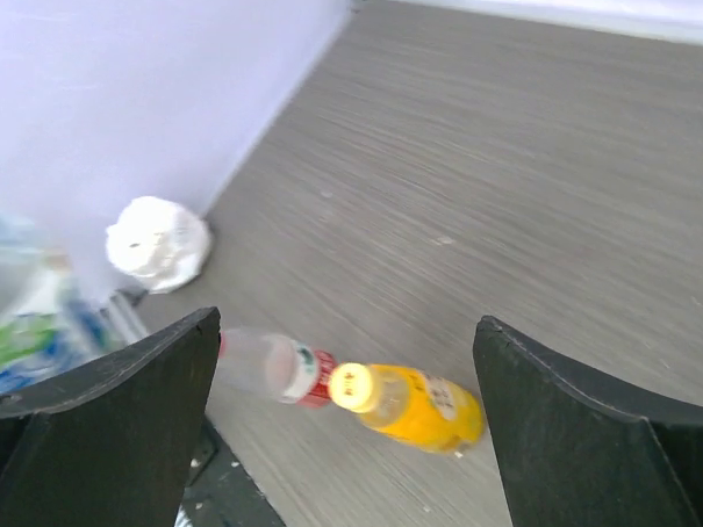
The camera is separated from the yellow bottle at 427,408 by 34.2 centimetres.
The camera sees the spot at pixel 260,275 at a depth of 67.9 centimetres.
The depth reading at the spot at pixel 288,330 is 61.4 centimetres.
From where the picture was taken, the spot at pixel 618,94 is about 51.3 centimetres away.
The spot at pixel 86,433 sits 7.5 centimetres from the camera.
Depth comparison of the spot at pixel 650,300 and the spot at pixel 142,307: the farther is the spot at pixel 142,307.
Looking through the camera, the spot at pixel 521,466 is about 10.5 centimetres away.
